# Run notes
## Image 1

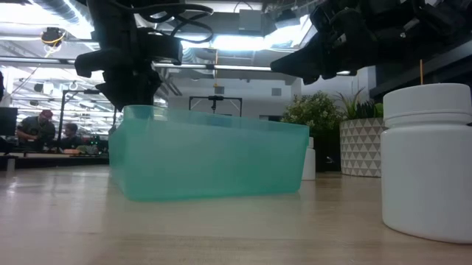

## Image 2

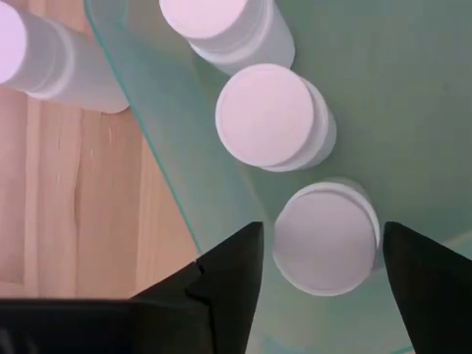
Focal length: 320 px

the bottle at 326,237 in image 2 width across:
34 millimeters
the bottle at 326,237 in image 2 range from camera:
103 millimeters
